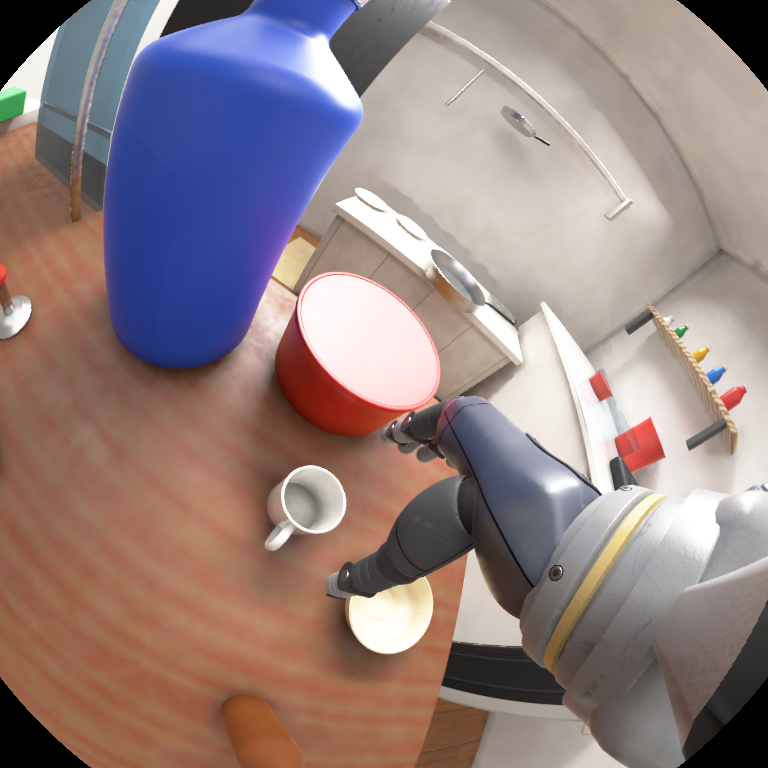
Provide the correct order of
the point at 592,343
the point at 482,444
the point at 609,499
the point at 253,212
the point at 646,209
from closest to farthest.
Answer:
the point at 609,499
the point at 482,444
the point at 253,212
the point at 646,209
the point at 592,343

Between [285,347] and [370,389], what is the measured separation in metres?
0.144

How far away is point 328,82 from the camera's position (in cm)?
13.8

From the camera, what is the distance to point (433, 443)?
21.3 centimetres

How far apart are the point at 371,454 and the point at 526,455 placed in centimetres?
41.7

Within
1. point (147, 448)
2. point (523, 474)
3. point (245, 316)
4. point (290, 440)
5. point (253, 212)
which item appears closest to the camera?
point (523, 474)

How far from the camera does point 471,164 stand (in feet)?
4.975

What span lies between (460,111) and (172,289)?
210.1cm

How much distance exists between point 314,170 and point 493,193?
1.972m

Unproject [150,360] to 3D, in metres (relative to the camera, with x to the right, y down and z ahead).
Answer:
(-0.323, -0.033, 0.312)

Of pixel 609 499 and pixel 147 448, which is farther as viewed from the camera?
pixel 147 448

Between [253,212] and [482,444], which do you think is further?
[253,212]

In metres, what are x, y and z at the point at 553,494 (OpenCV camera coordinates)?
(0.045, 0.030, 0.065)

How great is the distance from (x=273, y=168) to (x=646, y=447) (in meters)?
1.809

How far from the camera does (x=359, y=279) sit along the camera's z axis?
49.4cm

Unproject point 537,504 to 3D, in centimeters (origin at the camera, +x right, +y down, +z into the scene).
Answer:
(4.1, 3.2, 6.5)

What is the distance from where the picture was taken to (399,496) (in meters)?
0.473

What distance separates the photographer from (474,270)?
205.9cm

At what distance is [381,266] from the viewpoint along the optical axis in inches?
57.28

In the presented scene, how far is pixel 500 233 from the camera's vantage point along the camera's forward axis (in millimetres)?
1802

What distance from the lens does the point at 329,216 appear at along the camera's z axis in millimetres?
2024

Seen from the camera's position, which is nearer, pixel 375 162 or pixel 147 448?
pixel 147 448

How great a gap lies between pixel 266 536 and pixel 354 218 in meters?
1.391
